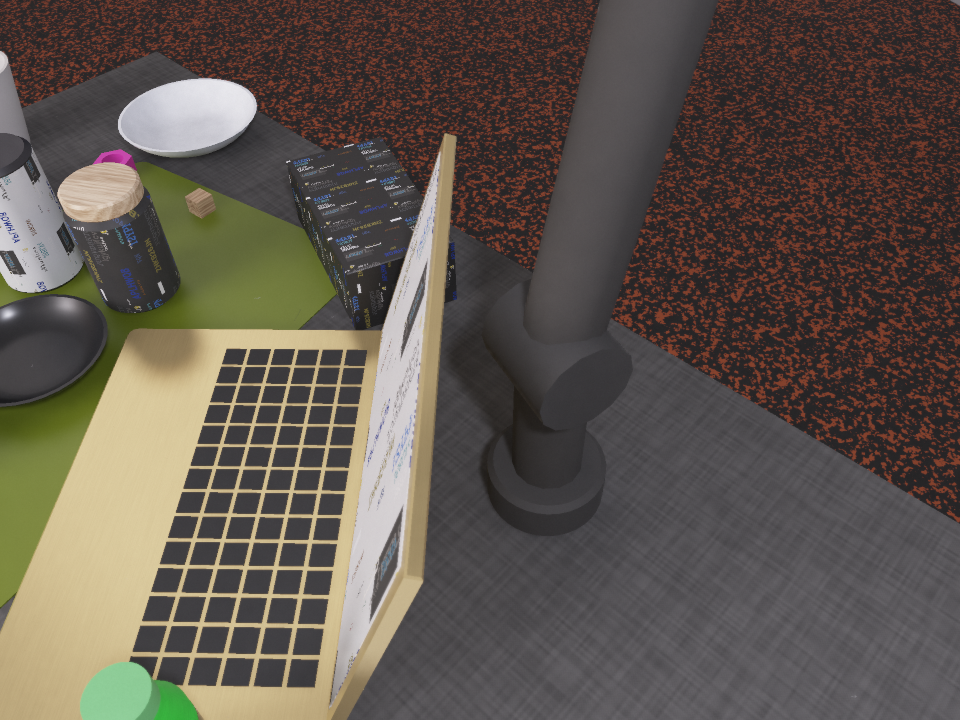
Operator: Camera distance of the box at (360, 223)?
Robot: Around 67.7 cm.
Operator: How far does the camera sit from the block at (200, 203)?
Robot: Approximately 77.6 cm.
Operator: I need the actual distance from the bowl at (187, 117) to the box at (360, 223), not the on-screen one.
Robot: approx 34.5 cm
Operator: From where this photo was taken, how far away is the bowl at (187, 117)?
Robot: I'd estimate 89.7 cm.
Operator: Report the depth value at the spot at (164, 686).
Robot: Somewhere near 38.8 cm.
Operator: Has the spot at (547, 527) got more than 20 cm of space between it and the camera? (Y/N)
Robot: Y
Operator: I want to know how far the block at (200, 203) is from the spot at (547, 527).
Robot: Straight line: 46.2 cm.
